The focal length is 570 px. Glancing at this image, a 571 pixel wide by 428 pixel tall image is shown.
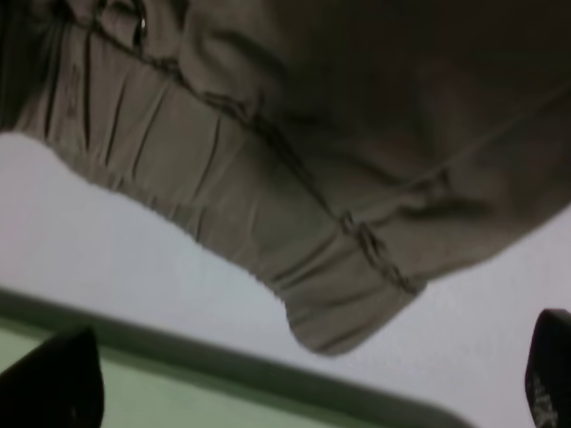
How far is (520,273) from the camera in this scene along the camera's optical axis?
0.18 meters

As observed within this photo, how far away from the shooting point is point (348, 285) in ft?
0.57

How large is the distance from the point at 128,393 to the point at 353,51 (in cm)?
17.3

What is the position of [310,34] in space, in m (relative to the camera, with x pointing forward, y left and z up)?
(0.169, -0.007, 0.052)

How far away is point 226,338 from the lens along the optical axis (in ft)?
0.74

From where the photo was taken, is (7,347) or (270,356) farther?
(7,347)

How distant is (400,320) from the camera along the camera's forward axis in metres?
0.20

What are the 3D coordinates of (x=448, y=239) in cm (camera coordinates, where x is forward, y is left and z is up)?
(15.8, -4.5, -0.7)

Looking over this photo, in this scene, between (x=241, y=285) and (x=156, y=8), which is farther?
(x=241, y=285)

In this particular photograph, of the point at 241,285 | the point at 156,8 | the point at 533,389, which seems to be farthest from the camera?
the point at 241,285

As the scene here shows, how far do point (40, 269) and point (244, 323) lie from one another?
0.09 meters

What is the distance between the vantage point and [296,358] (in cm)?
21.8

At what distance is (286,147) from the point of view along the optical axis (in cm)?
17.6

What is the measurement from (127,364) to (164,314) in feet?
0.10

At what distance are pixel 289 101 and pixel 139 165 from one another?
5.9 centimetres

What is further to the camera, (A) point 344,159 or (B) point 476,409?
(B) point 476,409

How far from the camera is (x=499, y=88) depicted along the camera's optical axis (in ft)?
0.50

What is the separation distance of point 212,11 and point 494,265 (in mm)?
116

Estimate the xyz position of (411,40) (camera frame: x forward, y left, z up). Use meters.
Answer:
(0.161, -0.035, 0.048)

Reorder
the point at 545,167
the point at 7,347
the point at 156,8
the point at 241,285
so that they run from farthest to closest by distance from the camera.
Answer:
the point at 7,347 → the point at 241,285 → the point at 156,8 → the point at 545,167

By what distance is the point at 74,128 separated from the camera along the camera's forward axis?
0.20m

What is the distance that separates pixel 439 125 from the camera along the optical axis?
156mm

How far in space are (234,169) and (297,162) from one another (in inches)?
0.83
